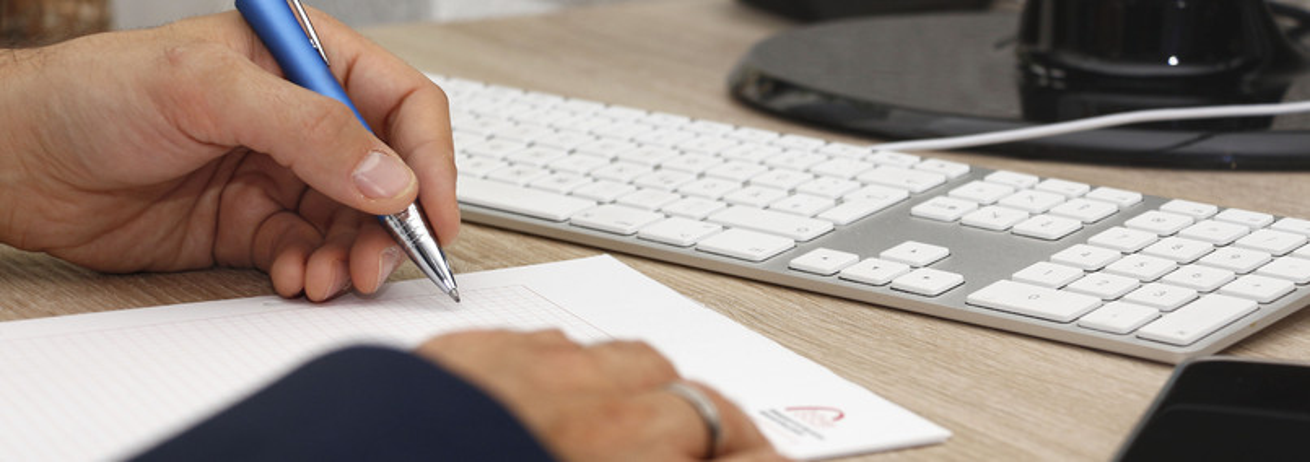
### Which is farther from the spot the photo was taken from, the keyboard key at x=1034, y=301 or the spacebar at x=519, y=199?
the spacebar

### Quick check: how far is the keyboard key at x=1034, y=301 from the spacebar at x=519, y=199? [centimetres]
roughly 16.4cm

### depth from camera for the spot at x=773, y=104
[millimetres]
roughly 777mm

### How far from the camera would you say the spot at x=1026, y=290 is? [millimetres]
roughly 548mm

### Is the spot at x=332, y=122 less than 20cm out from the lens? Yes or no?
no

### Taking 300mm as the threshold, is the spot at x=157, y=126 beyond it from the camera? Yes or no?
yes

